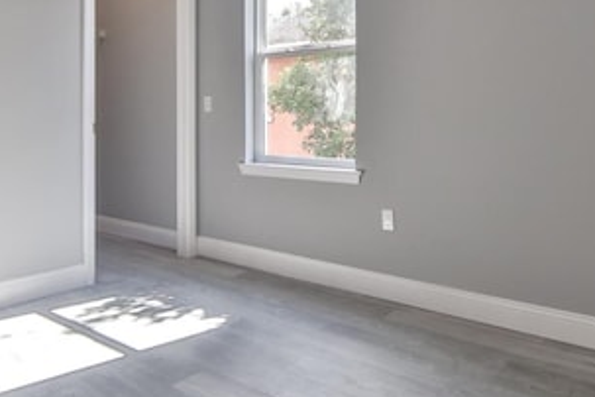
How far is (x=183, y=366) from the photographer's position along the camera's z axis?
237 centimetres

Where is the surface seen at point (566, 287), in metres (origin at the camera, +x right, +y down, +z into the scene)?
(1.23, 0.39, 2.61)

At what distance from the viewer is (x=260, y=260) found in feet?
12.3

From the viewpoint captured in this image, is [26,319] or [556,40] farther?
[26,319]

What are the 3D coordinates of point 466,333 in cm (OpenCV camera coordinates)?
(80, 62, 273)

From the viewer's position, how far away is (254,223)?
3.78 meters

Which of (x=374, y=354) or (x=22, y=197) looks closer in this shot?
(x=374, y=354)

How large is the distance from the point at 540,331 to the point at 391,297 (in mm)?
784

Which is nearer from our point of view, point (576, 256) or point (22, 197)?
point (576, 256)

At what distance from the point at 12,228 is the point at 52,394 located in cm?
128

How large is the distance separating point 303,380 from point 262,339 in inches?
17.0

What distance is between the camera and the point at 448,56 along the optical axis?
2.78m

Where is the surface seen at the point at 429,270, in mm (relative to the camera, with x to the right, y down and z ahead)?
(704, 364, 3025)

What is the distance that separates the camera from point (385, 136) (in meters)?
3.07

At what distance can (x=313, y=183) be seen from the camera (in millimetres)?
3445

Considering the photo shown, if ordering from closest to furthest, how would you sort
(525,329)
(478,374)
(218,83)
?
(478,374) < (525,329) < (218,83)

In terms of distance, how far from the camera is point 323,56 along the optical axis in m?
3.36

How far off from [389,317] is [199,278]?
1.27 metres

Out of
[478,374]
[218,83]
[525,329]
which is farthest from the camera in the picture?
[218,83]

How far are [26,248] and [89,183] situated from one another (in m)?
0.50

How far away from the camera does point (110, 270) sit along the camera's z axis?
12.3 ft

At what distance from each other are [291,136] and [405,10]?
3.71 ft

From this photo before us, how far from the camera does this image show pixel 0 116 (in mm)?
2932
